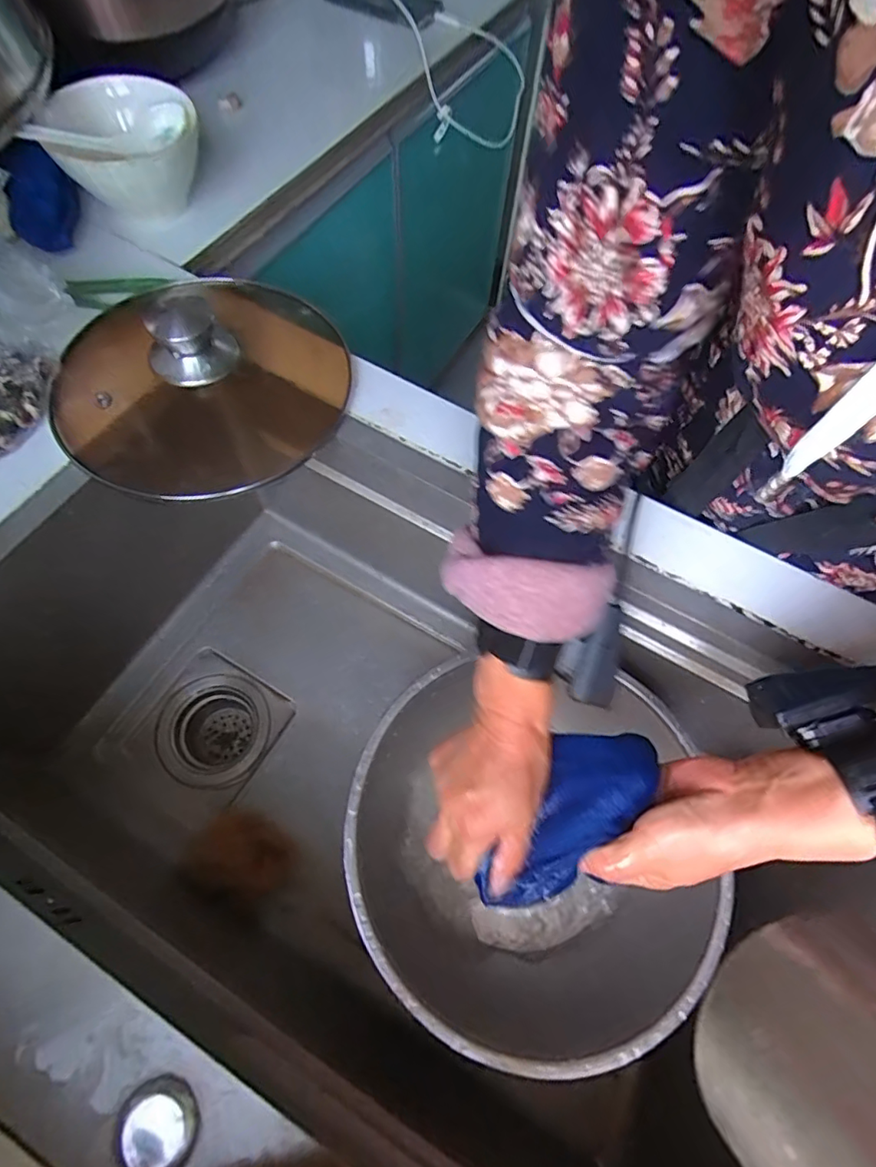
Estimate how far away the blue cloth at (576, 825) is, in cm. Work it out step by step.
Endpoints: (625, 733), (526, 907)
Actual span ≈ 13.3 cm
Span in pixels = √((625 - 526)² + (907 - 733)²) = 200 px
Focal length ≈ 520 px
Distance = focal length · actual span / span in pixels = 520 · 13.3 / 200 = 34.6 cm
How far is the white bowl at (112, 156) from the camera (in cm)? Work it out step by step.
Endpoints: (26, 138), (200, 139)
Actual span ≈ 16.8 cm
Span in pixels = √((200 - 26)² + (139 - 138)²) = 174 px
Distance = focal length · actual span / span in pixels = 520 · 16.8 / 174 = 50.2 cm
